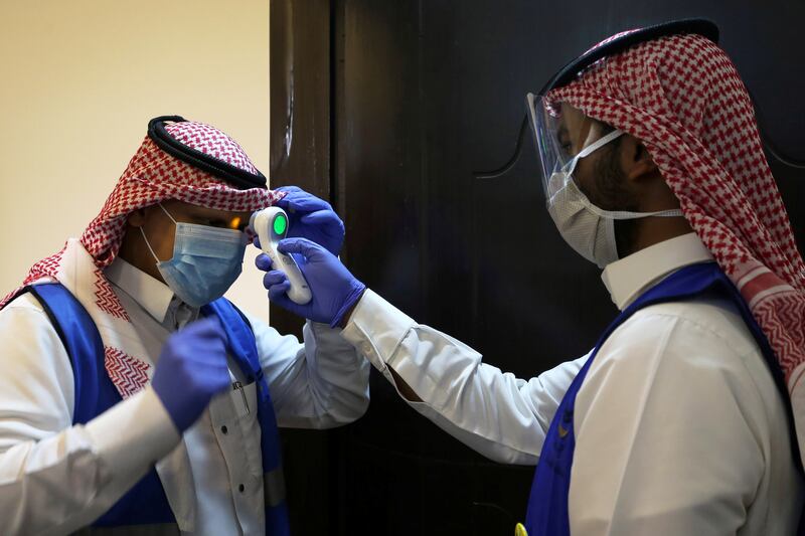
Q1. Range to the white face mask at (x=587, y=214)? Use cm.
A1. 110.5

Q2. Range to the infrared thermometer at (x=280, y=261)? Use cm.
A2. 128.7

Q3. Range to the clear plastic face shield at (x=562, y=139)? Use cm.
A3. 113.7

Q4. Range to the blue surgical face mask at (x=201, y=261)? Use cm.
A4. 124.6

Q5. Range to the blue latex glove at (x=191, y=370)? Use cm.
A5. 95.2

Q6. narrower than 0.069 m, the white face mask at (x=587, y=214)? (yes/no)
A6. No

